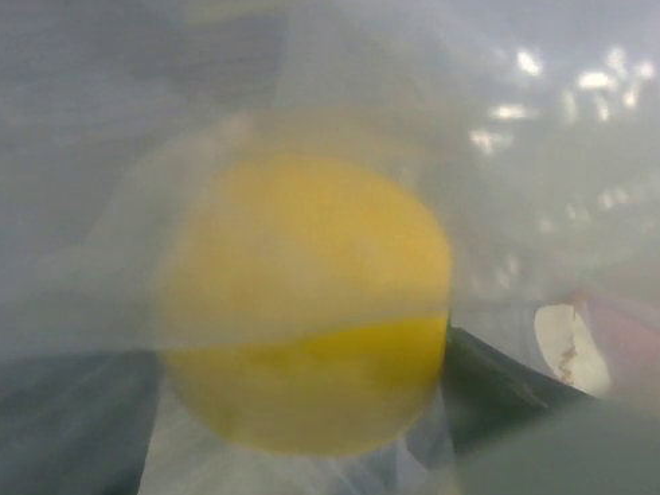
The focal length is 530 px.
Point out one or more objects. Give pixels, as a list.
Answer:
- yellow citrus (304,301)

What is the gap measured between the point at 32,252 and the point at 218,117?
68mm

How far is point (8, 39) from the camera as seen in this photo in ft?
0.39

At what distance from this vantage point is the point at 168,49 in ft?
0.49

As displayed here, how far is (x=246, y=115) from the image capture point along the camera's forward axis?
0.566 ft

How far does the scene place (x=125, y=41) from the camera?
0.459ft

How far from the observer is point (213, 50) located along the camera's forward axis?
16.1 centimetres

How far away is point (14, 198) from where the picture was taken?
12.1 cm

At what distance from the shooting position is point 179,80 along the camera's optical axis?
6.02 inches

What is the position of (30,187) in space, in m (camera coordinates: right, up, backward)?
(-0.071, 0.014, -0.124)

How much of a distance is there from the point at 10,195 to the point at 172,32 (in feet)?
0.21

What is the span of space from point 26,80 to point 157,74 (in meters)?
0.04

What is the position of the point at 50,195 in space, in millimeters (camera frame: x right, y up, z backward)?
(-68, 13, -128)

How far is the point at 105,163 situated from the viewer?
138 mm
